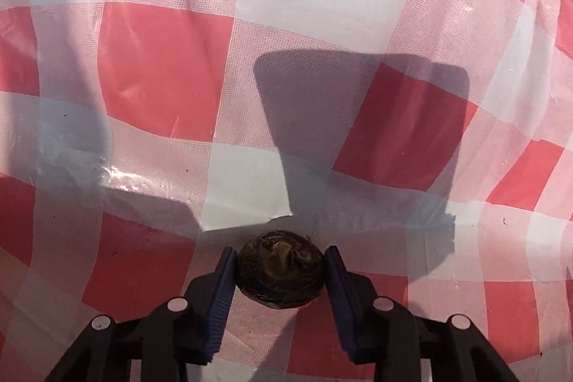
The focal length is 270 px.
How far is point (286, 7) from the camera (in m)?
0.071
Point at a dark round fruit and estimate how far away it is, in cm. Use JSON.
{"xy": [281, 270], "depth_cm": 10.5}
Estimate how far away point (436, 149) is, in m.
0.106
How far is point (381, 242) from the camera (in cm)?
13.6
